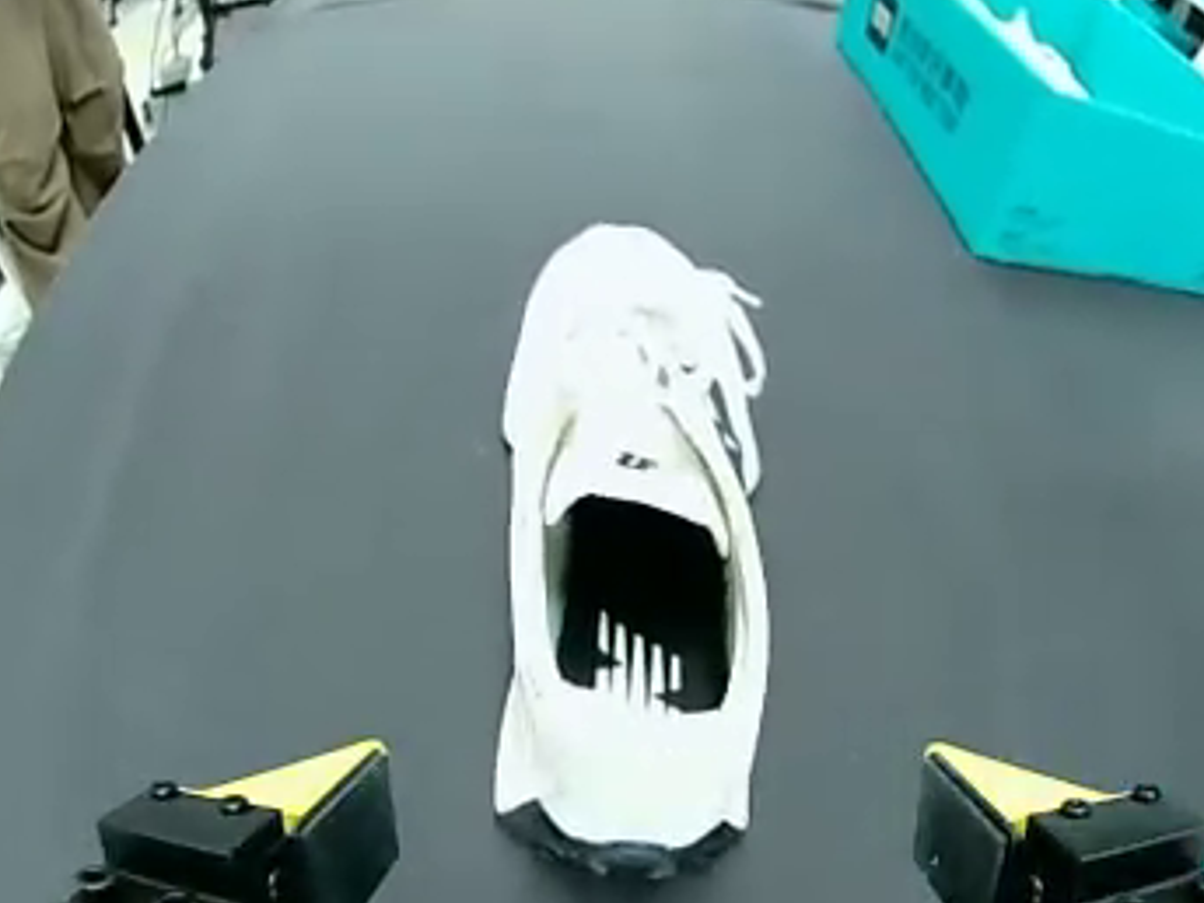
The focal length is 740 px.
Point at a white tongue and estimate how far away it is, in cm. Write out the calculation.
Location: (624, 453)
Edges: (557, 457), (713, 485)
Size in the image = √((713 - 557)² + (485 - 457)²) = 158 px
Actual size ≈ 4.7 cm
Depth = focal length · actual size / size in the image = 740 · 4.7 / 158 = 22.0 cm
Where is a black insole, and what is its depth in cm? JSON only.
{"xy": [656, 589], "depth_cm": 25.9}
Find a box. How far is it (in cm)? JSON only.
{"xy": [1146, 180], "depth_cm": 38.4}
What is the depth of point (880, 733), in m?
0.27
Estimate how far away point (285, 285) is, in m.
0.38
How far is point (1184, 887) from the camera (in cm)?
6.0
